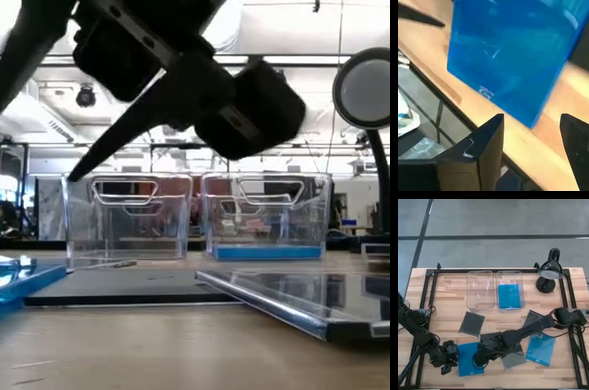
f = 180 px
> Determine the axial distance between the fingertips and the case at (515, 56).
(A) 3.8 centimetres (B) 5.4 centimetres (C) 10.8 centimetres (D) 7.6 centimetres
(D) 7.6 centimetres
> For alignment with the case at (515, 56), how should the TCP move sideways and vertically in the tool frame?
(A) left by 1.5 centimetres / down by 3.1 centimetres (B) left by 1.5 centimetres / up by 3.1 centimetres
(B) left by 1.5 centimetres / up by 3.1 centimetres
